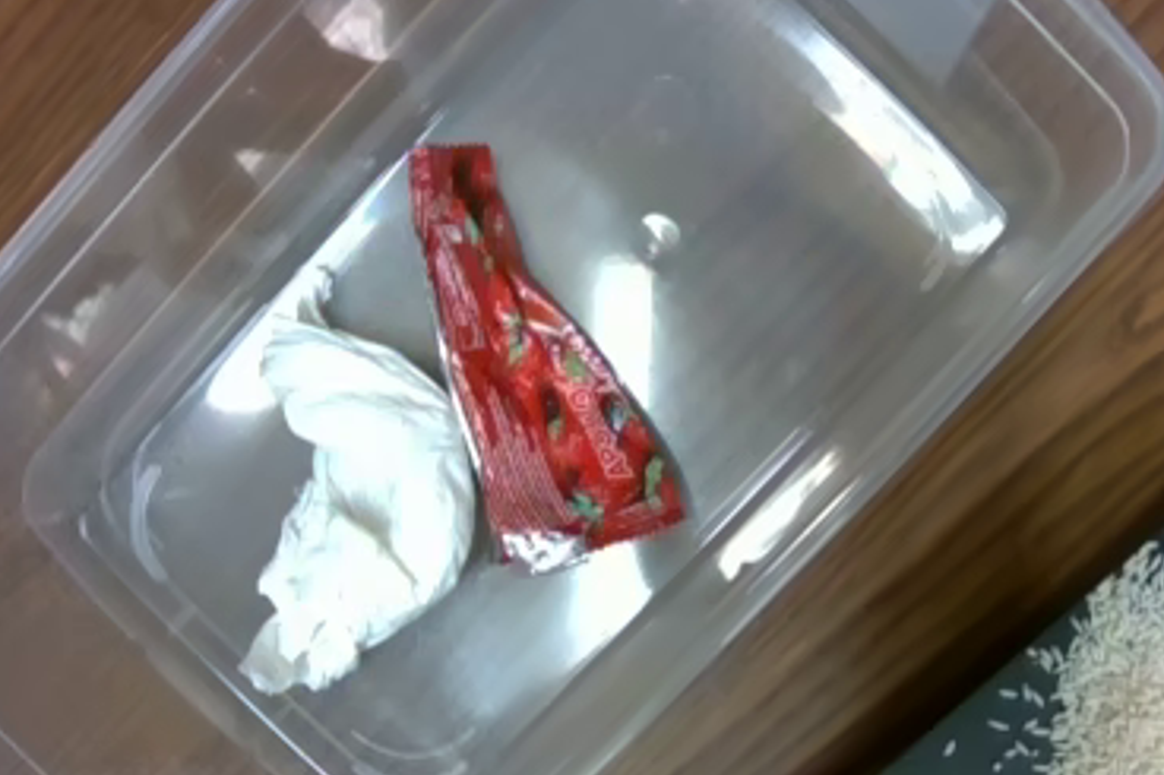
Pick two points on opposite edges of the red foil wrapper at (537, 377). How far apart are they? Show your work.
Actual size: about 12.9 cm
Endpoints: (452, 146), (600, 546)
Apparent size = sqrt((600 - 452)^2 + (546 - 146)^2) = 427 px
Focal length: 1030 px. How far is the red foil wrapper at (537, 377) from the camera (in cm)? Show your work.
Distance from the camera = focal length * actual size / apparent size = 1030 * 12.9 / 427 = 31.1 cm
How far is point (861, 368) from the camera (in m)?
0.33
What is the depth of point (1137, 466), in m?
0.34
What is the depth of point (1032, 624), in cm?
34.2
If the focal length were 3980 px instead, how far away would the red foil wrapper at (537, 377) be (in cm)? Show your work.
Distance from the camera = focal length * actual size / apparent size = 3980 * 12.9 / 427 = 120.2 cm
